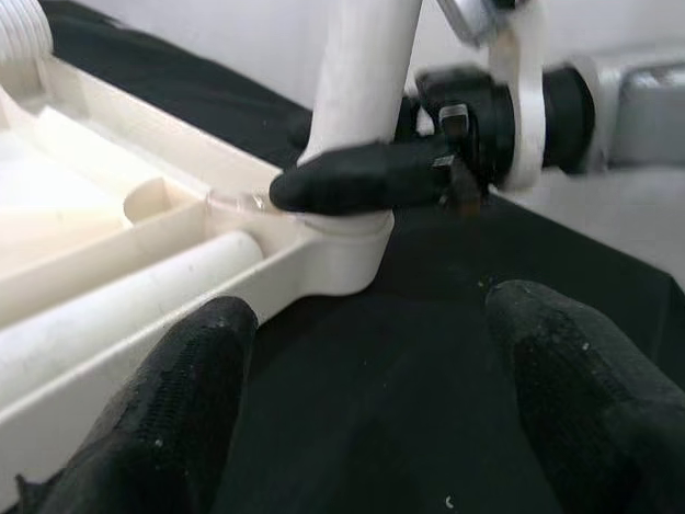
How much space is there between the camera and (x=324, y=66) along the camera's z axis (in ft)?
0.614

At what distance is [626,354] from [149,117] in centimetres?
32.4

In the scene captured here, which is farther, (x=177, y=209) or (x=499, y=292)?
(x=177, y=209)

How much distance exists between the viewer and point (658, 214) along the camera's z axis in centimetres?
32.9

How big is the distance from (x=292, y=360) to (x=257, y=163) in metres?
0.118

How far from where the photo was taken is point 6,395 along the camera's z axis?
0.426ft

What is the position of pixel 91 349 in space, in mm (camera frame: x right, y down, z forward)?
(-84, 31, 151)

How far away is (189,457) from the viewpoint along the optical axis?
0.209 feet

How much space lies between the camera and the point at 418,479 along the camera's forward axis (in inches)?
6.73

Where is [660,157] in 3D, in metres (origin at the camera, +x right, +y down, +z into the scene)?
(0.140, -0.044, 0.196)

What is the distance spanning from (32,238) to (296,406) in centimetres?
13.7

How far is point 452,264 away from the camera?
285mm

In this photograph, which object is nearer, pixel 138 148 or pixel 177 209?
pixel 177 209

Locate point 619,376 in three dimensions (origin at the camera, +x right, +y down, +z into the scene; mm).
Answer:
(40, 17, 64)

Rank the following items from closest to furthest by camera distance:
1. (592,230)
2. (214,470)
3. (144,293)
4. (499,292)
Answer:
(214,470)
(499,292)
(144,293)
(592,230)

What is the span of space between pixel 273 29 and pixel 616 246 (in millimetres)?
381

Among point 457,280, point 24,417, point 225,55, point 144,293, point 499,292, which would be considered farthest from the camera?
point 225,55

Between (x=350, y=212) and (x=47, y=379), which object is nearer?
(x=47, y=379)

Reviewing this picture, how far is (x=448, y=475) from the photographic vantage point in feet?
0.571

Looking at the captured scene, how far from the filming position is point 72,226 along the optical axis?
0.201 metres

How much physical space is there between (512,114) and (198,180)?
0.202 metres

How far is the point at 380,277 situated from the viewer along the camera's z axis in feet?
0.861

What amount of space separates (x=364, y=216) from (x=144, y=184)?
108mm
